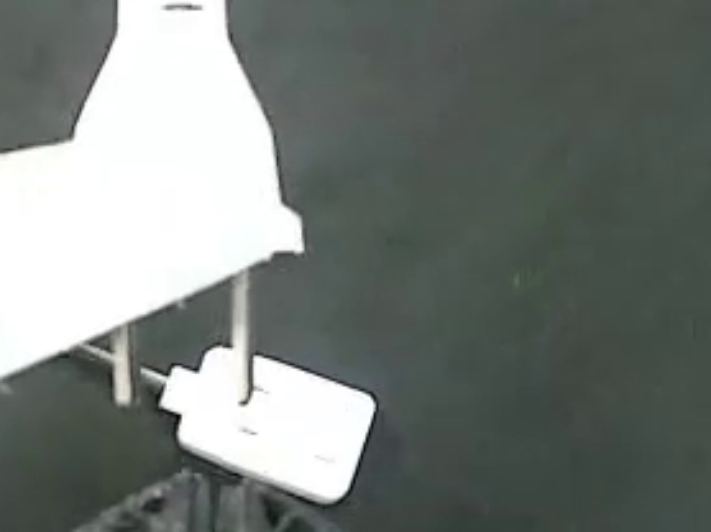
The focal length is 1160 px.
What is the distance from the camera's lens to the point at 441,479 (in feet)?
1.143

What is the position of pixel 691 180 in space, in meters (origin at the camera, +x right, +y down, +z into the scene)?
(0.110, -0.028, 0.392)

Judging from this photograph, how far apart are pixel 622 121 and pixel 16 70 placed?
0.637 feet

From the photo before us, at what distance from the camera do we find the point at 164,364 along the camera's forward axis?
13.22 inches

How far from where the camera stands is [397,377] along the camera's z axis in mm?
352

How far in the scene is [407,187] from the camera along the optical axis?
36.8 centimetres

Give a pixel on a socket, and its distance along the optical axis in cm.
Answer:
(274, 430), 32.2 cm

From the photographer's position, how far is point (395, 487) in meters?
0.344

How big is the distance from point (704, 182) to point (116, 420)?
0.679ft

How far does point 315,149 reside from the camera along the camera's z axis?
0.363 meters

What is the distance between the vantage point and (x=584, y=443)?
362 millimetres

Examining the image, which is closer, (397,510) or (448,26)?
(397,510)

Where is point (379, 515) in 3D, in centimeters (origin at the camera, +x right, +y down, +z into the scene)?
(0.7, 7.4, 34.1)

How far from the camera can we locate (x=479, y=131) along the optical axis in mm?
378

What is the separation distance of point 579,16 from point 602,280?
0.294 feet

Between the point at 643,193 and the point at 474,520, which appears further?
the point at 643,193

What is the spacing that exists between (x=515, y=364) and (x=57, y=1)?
17.9cm
